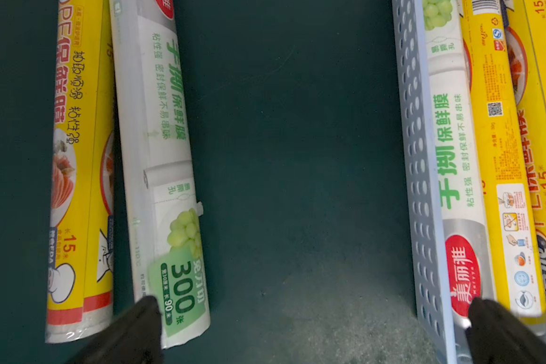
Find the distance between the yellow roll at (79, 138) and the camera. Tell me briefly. 239 mm or so.
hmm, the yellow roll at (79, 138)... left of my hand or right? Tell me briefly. Left.
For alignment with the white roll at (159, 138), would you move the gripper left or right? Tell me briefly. I'm going with left.
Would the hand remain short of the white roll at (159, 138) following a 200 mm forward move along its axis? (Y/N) N.
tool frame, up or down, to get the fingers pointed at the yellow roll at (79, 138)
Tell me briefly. Shift down.
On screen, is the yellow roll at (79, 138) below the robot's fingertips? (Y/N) N.
